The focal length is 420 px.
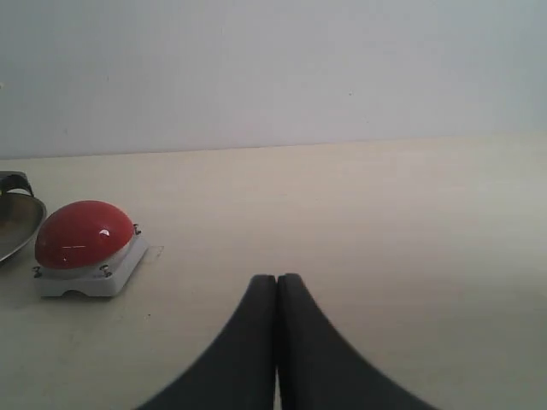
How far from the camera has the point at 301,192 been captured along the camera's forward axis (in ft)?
1.823

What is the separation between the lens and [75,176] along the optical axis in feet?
2.107

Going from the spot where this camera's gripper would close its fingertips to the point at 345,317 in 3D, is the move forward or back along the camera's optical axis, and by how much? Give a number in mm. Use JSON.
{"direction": "forward", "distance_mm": 240}

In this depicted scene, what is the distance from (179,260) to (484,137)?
51.4 centimetres

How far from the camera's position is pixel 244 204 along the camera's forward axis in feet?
1.765

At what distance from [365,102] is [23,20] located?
510 mm

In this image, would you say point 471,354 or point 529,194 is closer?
point 471,354

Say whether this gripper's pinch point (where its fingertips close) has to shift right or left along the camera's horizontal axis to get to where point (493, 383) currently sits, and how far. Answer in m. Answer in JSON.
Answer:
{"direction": "right", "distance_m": 0.154}

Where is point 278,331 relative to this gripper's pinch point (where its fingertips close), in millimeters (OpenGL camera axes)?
(0, -1, 19)

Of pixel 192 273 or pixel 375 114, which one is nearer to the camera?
pixel 192 273

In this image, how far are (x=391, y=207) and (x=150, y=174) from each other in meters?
0.351

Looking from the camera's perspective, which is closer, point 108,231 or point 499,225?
point 108,231

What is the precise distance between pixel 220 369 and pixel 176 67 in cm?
61.3

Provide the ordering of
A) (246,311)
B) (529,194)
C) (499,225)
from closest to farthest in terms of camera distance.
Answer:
1. (246,311)
2. (499,225)
3. (529,194)

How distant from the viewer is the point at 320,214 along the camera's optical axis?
505 millimetres

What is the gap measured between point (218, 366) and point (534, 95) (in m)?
0.718

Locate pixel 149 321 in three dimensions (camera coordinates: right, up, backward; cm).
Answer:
(-10.6, -11.6, -37.0)

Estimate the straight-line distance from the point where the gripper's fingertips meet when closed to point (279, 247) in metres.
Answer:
0.335

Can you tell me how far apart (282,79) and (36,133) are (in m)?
0.412

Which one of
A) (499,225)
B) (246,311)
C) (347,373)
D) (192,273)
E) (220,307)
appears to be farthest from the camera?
(499,225)

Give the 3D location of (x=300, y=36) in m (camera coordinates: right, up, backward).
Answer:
(0.041, 0.217, -0.604)

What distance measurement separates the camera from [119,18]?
0.598 m

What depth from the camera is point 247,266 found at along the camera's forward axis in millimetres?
426

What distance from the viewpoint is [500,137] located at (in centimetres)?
67.3

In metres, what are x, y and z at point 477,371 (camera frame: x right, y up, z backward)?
(0.148, -0.133, -0.307)

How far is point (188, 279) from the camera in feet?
1.359

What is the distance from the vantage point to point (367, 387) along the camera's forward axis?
0.066 m
